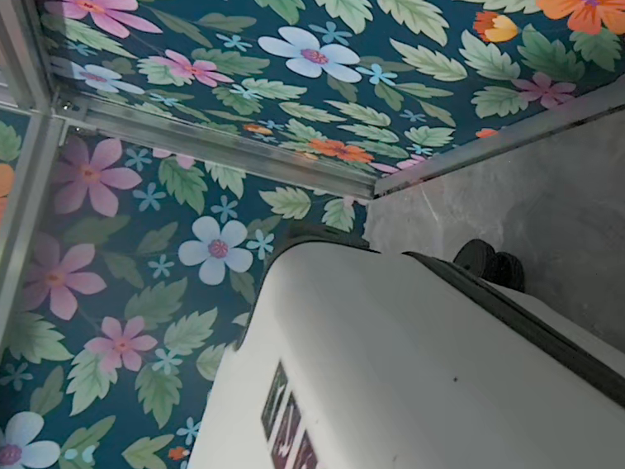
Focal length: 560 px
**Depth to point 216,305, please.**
0.889 m

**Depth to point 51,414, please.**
0.835 m

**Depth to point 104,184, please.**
0.863 m

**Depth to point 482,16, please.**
0.388 m

